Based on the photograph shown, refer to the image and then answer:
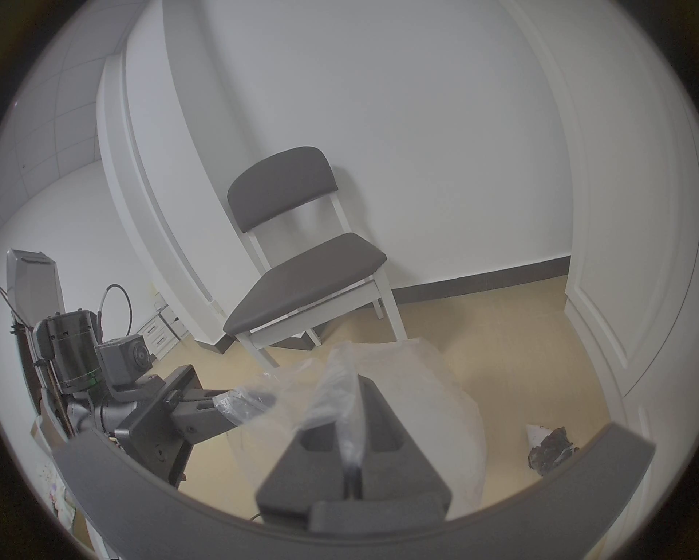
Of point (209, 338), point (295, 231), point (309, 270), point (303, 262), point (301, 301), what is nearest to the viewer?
point (301, 301)

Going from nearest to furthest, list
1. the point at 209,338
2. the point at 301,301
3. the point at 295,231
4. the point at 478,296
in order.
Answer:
the point at 301,301 → the point at 478,296 → the point at 295,231 → the point at 209,338

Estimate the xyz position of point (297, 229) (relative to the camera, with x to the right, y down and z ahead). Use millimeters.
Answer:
(-249, -245, 867)

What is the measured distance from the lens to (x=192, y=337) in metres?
1.732

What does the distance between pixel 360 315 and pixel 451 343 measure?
0.475m

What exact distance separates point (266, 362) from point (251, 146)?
2.957ft

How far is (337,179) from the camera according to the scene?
68.8 cm

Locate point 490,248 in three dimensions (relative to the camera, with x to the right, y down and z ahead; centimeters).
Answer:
(54.7, -12.5, 62.7)

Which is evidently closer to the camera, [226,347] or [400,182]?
[400,182]

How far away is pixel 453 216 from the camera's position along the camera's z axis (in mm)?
620

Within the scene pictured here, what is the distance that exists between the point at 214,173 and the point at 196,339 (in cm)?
144.2

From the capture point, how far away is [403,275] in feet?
2.698

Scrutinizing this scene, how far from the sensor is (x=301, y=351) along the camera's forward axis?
88.5 centimetres

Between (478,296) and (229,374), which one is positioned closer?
(478,296)

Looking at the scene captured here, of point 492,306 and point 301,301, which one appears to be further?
point 492,306

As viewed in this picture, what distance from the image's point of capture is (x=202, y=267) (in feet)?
2.856

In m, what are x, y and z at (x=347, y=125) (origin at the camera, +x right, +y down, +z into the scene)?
(-0.011, -0.558, 0.561)

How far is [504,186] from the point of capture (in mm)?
494

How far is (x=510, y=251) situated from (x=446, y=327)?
39.9cm

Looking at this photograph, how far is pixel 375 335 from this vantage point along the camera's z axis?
792 mm

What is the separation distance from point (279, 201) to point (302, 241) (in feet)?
1.009

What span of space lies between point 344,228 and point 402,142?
36.9 centimetres

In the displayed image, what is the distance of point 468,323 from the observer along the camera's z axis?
62.6 cm
